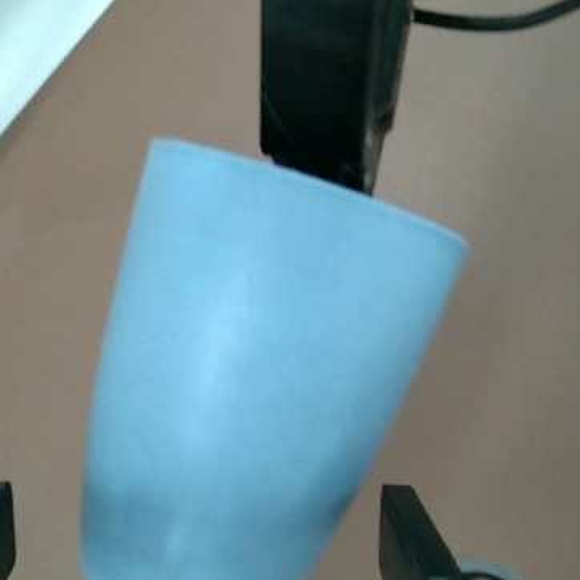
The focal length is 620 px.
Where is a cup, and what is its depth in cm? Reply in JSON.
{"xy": [282, 297], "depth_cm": 13.3}
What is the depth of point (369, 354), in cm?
14.0
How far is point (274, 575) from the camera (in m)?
0.150
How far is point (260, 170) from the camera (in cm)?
13.5
